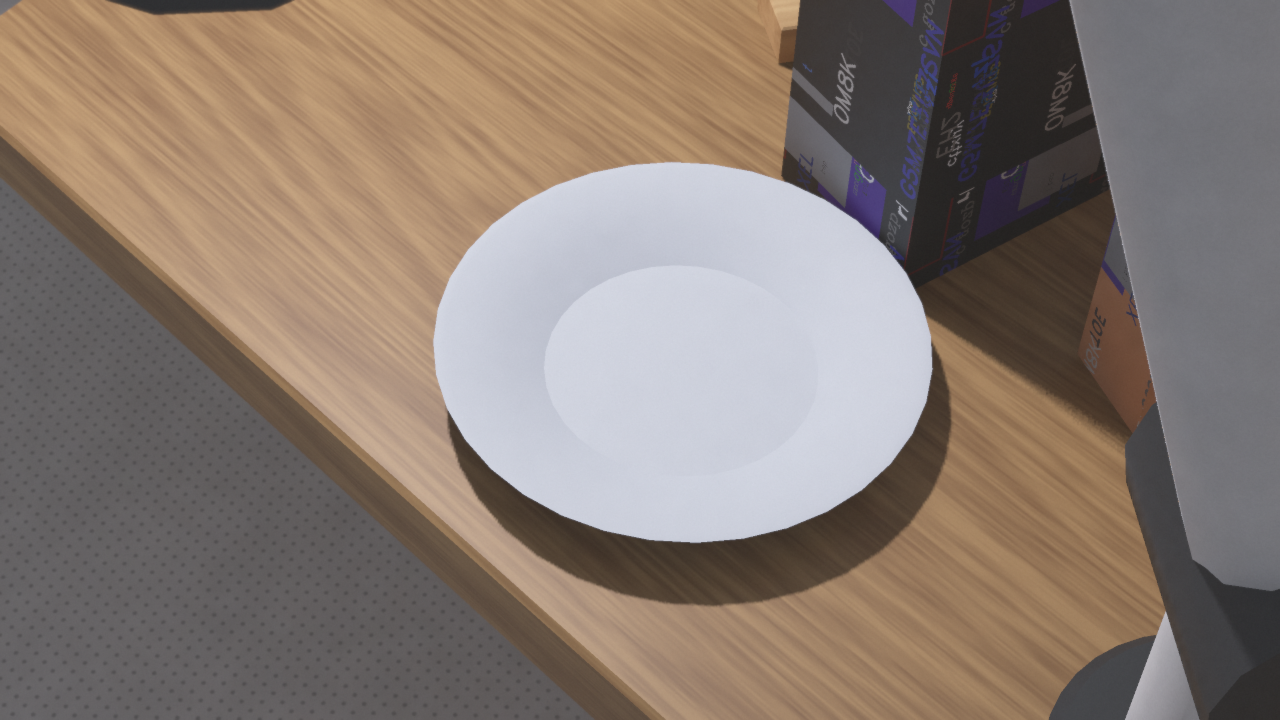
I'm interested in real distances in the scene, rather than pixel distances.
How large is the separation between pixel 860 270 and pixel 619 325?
0.249 ft

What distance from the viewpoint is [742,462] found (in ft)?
2.11

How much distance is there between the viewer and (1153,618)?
617 mm

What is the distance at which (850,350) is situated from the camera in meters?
0.67

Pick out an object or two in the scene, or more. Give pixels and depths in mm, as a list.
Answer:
- plate [682,352]: 669 mm

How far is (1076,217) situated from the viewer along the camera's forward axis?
0.72 meters

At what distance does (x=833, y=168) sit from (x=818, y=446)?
100 mm

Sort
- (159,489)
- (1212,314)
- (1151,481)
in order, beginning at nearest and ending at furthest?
1. (1212,314)
2. (1151,481)
3. (159,489)

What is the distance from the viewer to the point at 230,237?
2.297 ft

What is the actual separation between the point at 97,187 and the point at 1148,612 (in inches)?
13.93

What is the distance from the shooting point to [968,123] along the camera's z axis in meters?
0.65

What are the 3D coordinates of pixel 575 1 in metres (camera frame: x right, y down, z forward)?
(-0.023, -0.126, 0.777)

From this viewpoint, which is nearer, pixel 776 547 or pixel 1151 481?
pixel 1151 481

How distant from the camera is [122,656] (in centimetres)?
139.3

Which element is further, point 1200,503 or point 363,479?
point 363,479

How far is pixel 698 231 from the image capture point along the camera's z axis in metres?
0.69

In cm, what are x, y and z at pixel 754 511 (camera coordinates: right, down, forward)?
(3.2, 4.2, 61.9)

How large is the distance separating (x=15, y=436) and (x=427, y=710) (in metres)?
0.36
